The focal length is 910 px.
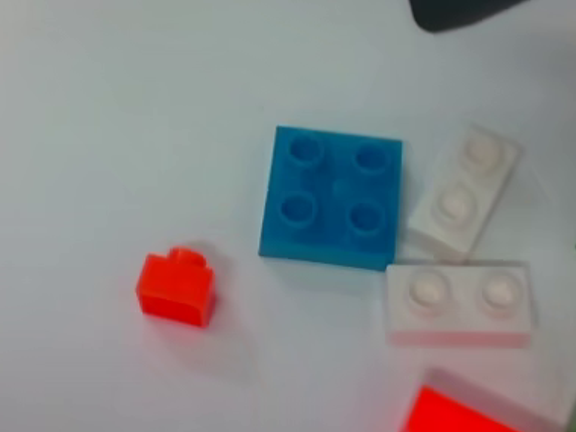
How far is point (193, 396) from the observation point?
206 millimetres

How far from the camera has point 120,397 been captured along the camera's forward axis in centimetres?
20.5

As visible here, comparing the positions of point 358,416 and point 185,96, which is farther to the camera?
point 185,96

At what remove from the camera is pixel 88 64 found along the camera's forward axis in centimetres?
24.0

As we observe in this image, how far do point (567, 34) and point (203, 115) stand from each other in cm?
9.9

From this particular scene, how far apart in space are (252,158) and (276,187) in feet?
0.06

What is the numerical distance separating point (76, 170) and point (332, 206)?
0.07 meters

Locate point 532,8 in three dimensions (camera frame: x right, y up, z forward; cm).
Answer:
(6.6, 5.6, 25.1)

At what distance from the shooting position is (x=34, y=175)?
227mm

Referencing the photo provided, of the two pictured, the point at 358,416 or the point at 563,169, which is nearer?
the point at 358,416

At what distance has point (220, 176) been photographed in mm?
228

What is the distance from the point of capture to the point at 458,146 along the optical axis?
0.22 meters

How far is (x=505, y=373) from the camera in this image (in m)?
0.21

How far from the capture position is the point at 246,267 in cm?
21.9

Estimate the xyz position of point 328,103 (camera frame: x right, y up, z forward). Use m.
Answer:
(0.010, 0.029, 0.237)

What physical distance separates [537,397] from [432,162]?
61 millimetres

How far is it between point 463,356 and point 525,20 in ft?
0.31

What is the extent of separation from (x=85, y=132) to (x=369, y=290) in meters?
0.08

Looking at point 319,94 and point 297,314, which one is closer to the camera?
point 297,314

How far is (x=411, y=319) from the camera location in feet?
0.67

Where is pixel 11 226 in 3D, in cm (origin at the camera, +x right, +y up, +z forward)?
(-6.7, -0.3, 22.1)
